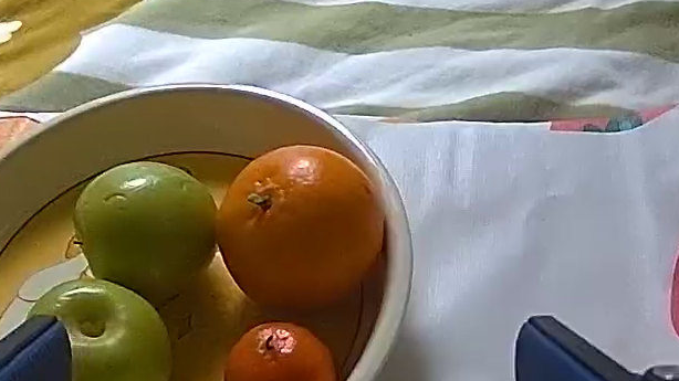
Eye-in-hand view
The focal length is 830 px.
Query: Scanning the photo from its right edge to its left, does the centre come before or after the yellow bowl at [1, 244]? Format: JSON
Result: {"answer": "before"}
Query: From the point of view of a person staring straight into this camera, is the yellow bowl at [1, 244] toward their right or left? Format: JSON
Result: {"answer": "right"}
